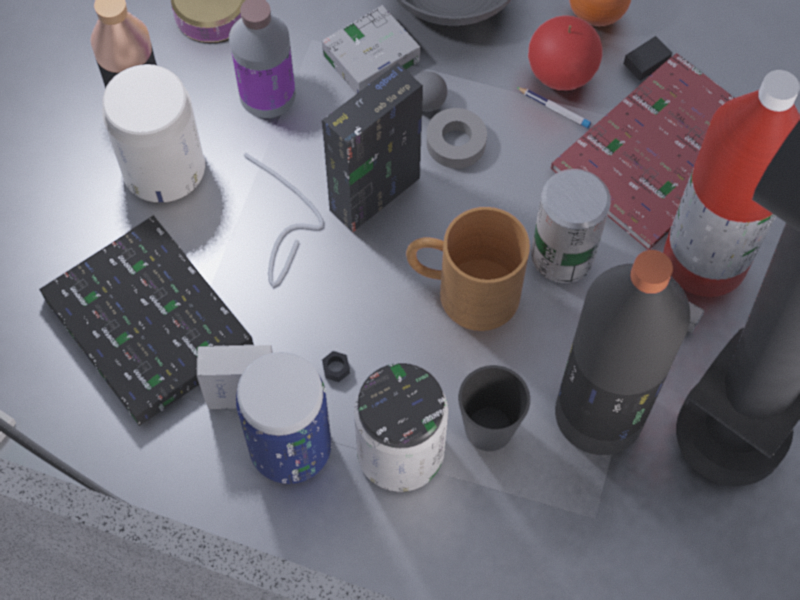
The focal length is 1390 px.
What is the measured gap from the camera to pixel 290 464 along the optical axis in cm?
127.3

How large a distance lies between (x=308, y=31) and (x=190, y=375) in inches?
17.35

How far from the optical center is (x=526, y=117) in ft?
4.954

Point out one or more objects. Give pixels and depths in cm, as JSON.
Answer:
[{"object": "box", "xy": [370, 48], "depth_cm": 151.4}, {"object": "bottle", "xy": [725, 187], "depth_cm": 123.8}]

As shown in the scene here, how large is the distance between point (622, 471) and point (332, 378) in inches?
11.62

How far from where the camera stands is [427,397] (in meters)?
1.229

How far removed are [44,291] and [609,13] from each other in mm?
672

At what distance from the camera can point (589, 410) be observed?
1256 millimetres

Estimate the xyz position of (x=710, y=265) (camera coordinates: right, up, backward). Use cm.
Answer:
(30.3, 3.4, -135.8)

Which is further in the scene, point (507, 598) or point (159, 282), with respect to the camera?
point (159, 282)

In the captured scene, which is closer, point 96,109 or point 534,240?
point 534,240

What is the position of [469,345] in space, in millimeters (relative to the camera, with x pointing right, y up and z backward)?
(69, -45, -1391)

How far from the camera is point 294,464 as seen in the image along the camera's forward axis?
127.4 cm

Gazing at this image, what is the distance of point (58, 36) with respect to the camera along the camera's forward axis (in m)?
1.555

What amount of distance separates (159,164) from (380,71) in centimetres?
27.1

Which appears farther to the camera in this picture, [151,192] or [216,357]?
[151,192]

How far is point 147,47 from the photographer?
55.21 inches

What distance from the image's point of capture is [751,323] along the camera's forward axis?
3.368 feet
